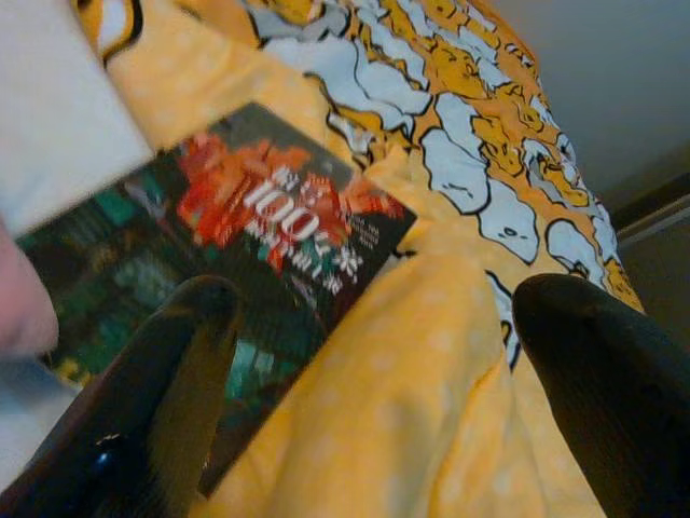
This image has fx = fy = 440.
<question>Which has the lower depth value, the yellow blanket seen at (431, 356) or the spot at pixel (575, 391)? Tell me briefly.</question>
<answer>The spot at pixel (575, 391).</answer>
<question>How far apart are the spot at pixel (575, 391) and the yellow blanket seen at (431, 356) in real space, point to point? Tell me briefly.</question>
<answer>About 127 mm.</answer>
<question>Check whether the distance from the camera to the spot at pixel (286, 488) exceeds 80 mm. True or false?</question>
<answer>true</answer>
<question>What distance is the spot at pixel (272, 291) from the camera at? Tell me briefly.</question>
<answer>That's 229 mm.</answer>
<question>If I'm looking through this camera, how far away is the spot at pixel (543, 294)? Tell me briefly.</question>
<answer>I'd estimate 89 mm.</answer>
